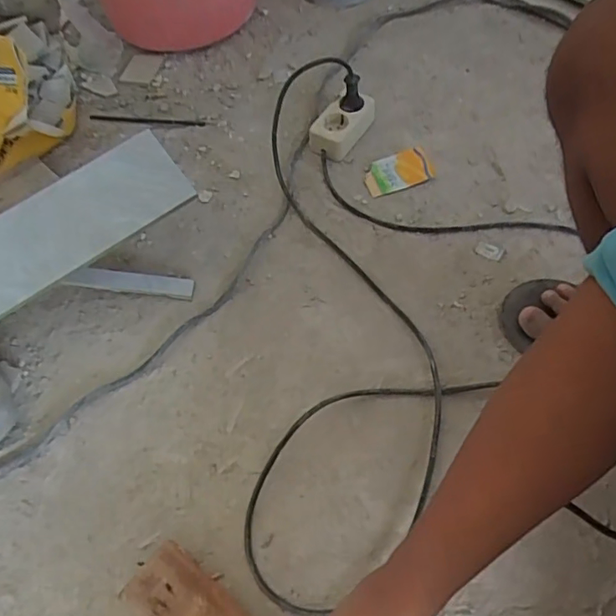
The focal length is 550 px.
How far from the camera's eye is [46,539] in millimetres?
572

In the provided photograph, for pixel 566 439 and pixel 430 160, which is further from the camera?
pixel 430 160

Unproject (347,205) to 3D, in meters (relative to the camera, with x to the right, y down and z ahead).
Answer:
(0.056, -0.145, 0.774)

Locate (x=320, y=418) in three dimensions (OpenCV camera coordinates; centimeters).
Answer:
(1.3, 12.2, 60.5)

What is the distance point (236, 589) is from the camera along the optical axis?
1.776ft

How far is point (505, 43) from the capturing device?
0.899m

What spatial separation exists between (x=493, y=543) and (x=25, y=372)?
56.8 centimetres

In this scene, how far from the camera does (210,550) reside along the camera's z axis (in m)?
0.562

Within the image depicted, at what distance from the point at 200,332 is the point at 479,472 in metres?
0.428

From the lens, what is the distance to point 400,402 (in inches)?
24.44

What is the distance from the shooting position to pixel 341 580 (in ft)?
1.769

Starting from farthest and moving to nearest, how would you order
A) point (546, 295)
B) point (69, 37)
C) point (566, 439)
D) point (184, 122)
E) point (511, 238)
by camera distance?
point (69, 37) → point (184, 122) → point (511, 238) → point (546, 295) → point (566, 439)

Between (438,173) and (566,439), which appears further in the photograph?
(438,173)

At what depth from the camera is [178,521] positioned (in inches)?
22.63

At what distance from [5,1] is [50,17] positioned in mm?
84

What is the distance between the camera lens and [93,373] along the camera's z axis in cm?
66.6

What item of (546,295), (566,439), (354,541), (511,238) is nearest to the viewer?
(566,439)

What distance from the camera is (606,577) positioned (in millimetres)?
525

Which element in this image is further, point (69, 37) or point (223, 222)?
point (69, 37)

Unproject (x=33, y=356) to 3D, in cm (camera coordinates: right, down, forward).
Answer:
(-33.9, 6.1, 67.9)

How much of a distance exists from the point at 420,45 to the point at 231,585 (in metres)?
0.831

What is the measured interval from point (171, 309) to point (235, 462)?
216 mm

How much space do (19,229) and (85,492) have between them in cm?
30.6
